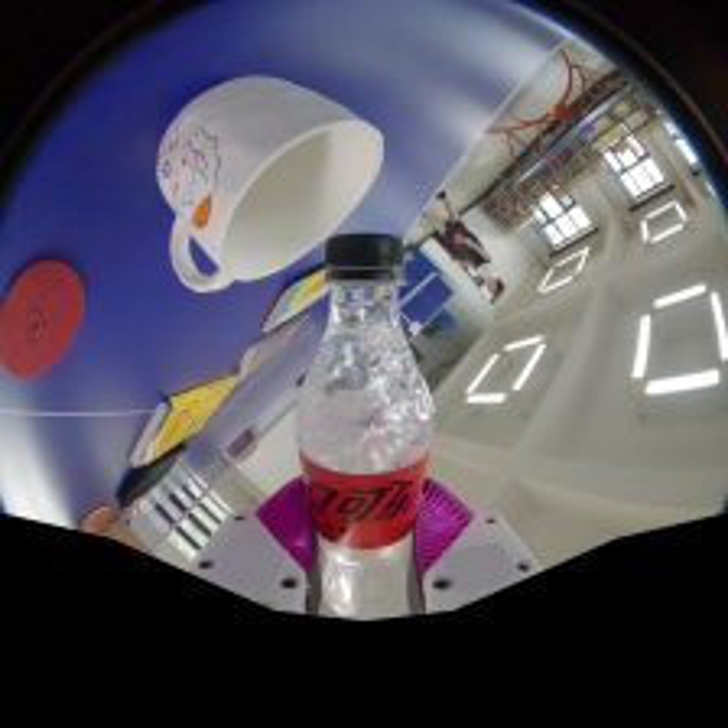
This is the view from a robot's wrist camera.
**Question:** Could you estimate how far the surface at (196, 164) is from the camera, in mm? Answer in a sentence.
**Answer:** In this image, the depth of the surface at (196, 164) is roughly 68 mm.

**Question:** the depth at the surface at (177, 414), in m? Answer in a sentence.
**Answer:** From where the picture was taken, the surface at (177, 414) is about 0.412 m away.

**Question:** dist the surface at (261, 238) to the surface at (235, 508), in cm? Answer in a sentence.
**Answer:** The direct distance between the surface at (261, 238) and the surface at (235, 508) works out to 634.6 cm.

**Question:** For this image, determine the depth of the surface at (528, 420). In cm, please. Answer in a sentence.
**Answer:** Measured from the camera, the surface at (528, 420) is 427.6 cm away.

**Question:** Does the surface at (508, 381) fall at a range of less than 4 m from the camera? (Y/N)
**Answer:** N

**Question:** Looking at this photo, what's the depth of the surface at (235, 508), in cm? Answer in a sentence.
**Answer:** The distance from the camera to the surface at (235, 508) is 497.1 cm.

